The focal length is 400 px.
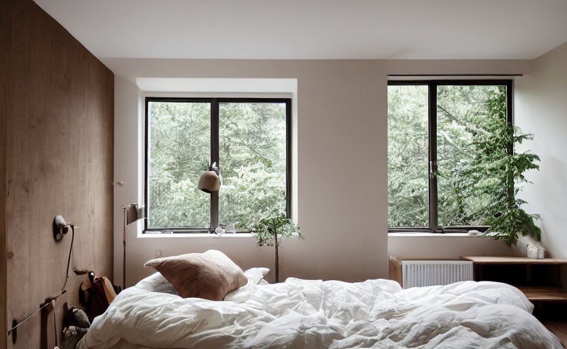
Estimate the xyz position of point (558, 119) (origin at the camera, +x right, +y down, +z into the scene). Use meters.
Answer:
(2.58, -0.51, 3.73)

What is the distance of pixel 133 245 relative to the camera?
155 inches

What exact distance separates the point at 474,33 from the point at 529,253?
216cm

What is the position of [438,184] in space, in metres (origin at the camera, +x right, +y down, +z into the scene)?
(1.70, 0.11, 4.36)

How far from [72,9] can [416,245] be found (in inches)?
145

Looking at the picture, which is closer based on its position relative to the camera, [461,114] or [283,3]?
[283,3]

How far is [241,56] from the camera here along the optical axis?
3859 millimetres

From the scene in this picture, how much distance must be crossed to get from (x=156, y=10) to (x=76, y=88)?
0.93 m

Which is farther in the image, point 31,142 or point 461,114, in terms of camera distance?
point 461,114

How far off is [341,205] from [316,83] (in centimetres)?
125

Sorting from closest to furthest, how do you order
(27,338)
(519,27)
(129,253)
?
(27,338) < (519,27) < (129,253)

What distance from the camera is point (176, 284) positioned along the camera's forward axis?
273 cm

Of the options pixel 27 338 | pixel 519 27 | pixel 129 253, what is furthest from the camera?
pixel 129 253

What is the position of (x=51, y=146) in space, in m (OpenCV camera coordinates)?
(-1.59, -0.19, 2.72)

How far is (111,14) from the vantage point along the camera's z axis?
112 inches

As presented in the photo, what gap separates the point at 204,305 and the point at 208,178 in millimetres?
1726

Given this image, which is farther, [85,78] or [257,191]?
[257,191]

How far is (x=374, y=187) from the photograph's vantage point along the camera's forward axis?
13.1ft

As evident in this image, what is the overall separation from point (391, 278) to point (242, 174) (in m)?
1.91

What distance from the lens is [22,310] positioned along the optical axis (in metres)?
2.37

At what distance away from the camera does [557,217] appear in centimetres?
375

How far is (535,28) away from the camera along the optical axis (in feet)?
10.7

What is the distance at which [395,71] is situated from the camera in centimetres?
401
